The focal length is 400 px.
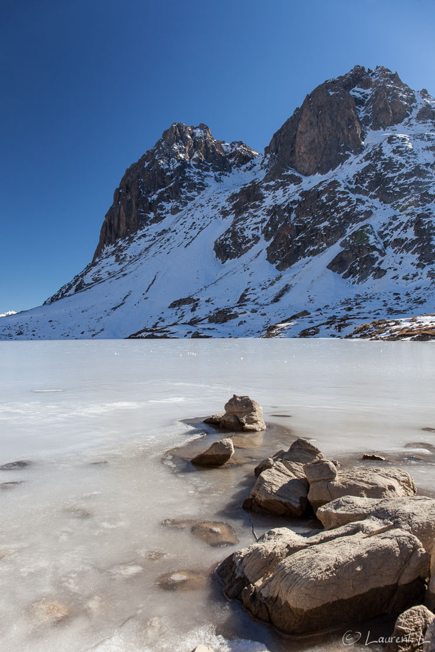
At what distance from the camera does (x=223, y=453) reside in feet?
20.3

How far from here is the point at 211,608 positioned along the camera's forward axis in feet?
9.56

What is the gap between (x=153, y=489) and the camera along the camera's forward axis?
16.9 ft

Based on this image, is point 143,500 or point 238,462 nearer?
point 143,500

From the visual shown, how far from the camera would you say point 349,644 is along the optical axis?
2.55 meters

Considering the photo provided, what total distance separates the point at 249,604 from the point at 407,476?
2792 millimetres

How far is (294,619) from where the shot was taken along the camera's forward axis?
8.81 ft

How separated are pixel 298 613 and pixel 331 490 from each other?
6.46ft

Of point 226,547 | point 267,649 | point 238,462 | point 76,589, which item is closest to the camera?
point 267,649

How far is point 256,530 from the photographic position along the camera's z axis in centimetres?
414

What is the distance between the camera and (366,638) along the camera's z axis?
2.60 meters

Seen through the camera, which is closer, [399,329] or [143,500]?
[143,500]

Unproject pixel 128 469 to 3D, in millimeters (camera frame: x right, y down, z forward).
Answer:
(-1303, 2102, 5859)

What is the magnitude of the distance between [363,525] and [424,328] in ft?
185

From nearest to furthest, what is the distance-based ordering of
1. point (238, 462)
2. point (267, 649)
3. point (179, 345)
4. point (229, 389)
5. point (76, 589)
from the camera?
point (267, 649), point (76, 589), point (238, 462), point (229, 389), point (179, 345)

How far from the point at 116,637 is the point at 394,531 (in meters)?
2.15

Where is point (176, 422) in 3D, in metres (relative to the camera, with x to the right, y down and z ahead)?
(-0.92, 2.17, 9.00)

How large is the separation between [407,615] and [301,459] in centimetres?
308

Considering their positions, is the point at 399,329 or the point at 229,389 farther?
the point at 399,329

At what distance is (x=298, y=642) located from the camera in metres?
2.60

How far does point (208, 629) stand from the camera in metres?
2.70

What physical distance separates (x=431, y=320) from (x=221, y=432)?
5846 cm

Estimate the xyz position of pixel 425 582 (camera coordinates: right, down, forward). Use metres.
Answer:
(1.50, 1.86, 2.90)
